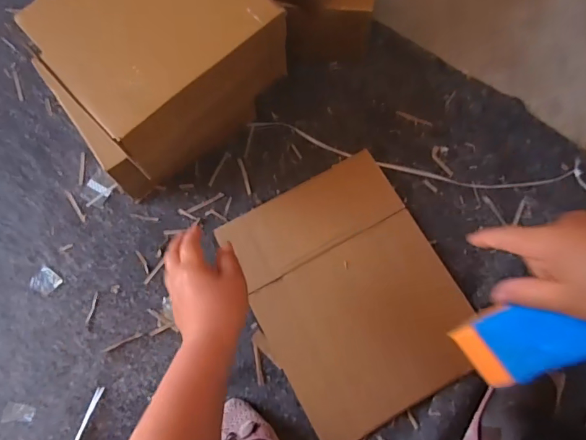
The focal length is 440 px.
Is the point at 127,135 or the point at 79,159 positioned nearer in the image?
the point at 127,135

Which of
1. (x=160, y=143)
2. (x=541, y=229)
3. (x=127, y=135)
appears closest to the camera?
(x=541, y=229)

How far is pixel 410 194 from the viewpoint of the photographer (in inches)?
29.70

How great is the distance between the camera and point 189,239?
470mm

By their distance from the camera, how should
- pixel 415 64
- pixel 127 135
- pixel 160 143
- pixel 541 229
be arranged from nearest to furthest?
1. pixel 541 229
2. pixel 127 135
3. pixel 160 143
4. pixel 415 64

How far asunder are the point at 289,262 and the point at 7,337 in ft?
1.561

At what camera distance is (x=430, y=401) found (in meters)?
0.663

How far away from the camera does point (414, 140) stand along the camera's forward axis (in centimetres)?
77.9

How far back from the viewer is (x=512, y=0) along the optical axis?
890 mm

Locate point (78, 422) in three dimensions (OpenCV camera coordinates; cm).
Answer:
(-32.4, 30.5, 65.0)

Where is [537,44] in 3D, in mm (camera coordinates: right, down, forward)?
(466, -336, 847)

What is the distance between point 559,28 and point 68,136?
949 mm

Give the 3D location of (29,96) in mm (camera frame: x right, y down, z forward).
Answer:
(-497, -233, 795)

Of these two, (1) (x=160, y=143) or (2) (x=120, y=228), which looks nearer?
(1) (x=160, y=143)

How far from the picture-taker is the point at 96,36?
54.6cm

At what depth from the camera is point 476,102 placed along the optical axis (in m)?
0.798

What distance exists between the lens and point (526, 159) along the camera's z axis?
0.774 meters

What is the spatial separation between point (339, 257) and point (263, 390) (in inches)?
9.34

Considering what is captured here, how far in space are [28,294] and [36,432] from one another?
0.701 ft

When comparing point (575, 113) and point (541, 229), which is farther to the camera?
point (575, 113)

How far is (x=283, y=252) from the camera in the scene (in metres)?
0.704

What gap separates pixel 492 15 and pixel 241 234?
678mm

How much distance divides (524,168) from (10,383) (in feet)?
2.999
